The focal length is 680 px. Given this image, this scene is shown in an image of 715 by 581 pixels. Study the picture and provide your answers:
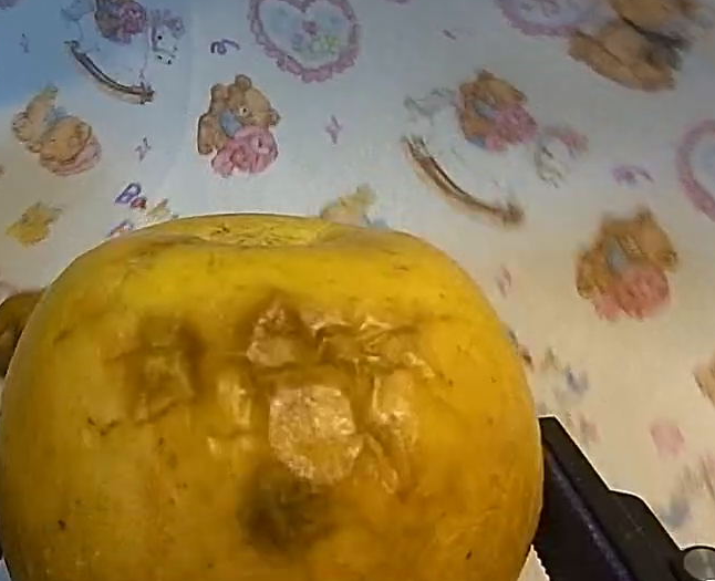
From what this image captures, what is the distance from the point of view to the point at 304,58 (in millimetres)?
196

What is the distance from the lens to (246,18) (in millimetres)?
193

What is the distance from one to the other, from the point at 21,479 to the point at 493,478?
0.201ft

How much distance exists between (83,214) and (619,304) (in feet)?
0.569

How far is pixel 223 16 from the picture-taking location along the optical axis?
7.71 inches

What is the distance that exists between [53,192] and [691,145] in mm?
204

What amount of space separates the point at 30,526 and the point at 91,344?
2.6 cm

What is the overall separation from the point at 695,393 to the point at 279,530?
0.152 metres

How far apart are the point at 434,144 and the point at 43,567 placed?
0.516 feet

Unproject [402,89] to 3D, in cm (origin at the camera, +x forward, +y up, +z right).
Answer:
(19.0, 5.8, 1.4)

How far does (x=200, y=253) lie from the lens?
0.282 feet

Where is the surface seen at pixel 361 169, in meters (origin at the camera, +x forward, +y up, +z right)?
(0.209, 0.037, 0.001)

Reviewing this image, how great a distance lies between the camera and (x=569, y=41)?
0.516 feet

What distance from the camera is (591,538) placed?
0.087m

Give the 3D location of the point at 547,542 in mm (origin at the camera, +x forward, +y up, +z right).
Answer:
(102, -41, 31)

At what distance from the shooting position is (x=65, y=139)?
0.234 m

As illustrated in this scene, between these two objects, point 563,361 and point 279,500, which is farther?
point 563,361

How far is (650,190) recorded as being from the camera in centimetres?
17.7

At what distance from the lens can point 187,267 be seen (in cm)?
8.4

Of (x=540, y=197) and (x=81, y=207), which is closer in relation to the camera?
(x=540, y=197)

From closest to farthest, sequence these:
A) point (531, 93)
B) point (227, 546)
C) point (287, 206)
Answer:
1. point (227, 546)
2. point (531, 93)
3. point (287, 206)

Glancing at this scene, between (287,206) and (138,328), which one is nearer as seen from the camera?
(138,328)

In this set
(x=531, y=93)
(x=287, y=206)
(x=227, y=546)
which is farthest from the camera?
(x=287, y=206)
